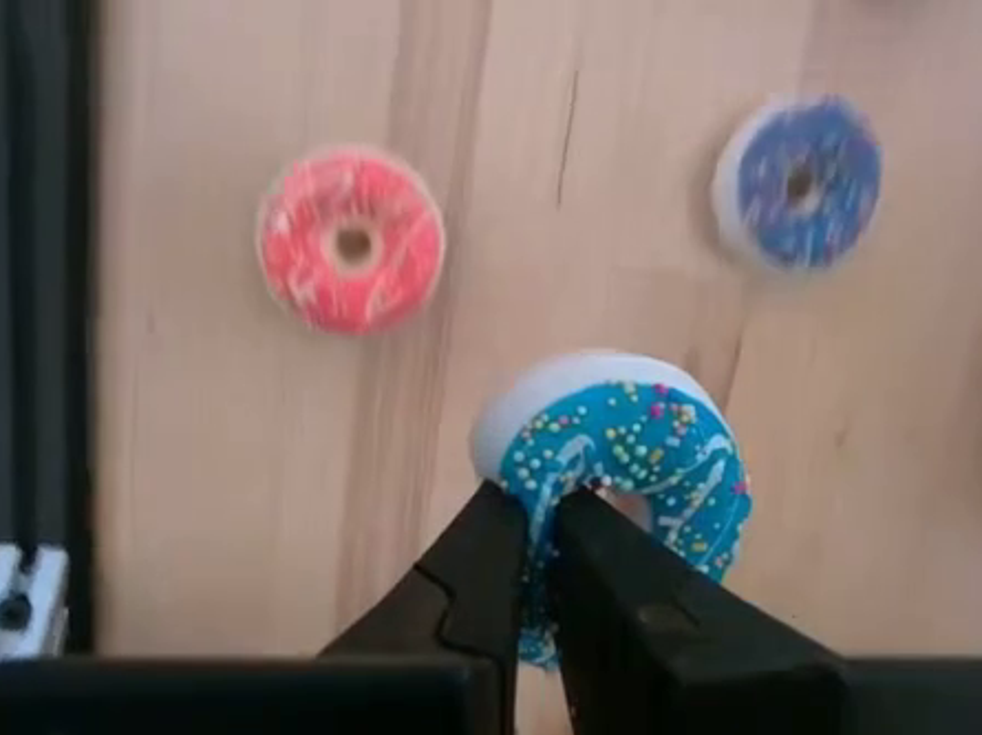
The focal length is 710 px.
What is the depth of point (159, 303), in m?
0.19
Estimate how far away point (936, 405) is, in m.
0.24
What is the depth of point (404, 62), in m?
0.19
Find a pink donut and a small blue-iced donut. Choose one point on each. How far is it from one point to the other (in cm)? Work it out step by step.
Pink donut: pixel (349, 212), depth: about 17.8 cm
Small blue-iced donut: pixel (795, 188), depth: about 19.6 cm
Difference across the image: about 12.1 cm
Depth difference = 19.6 - 17.8 = 1.8 cm
Straight-line distance = sqrt(difference across the image^2 + depth difference^2) = sqrt(12.1^2 + 1.8^2) = 12.2 cm
